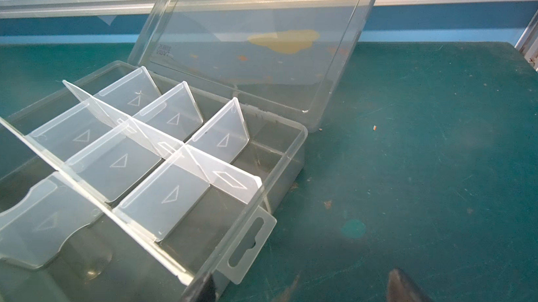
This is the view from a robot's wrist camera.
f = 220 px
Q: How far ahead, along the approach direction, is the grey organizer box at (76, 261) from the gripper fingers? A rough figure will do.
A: Approximately 6 cm
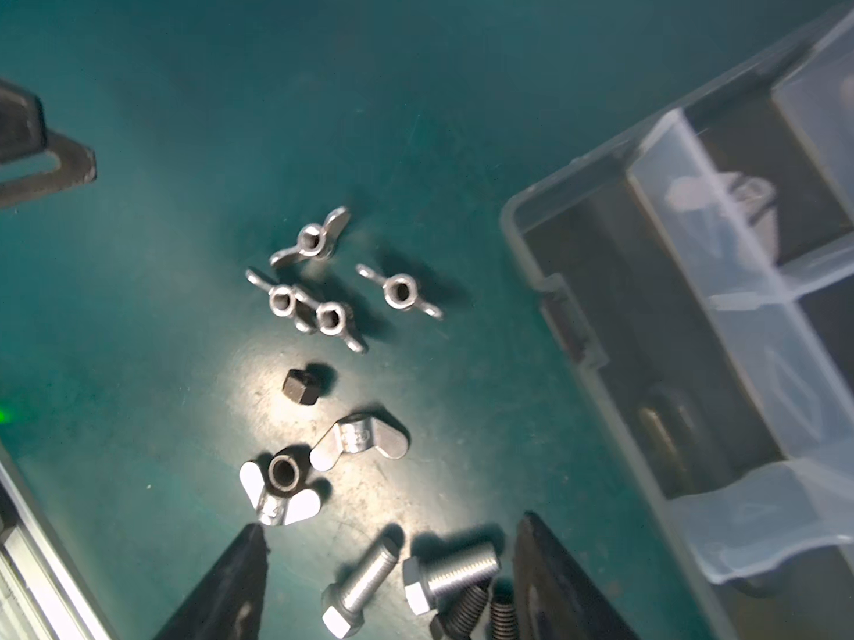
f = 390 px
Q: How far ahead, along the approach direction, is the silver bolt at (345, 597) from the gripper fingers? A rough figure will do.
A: Approximately 7 cm
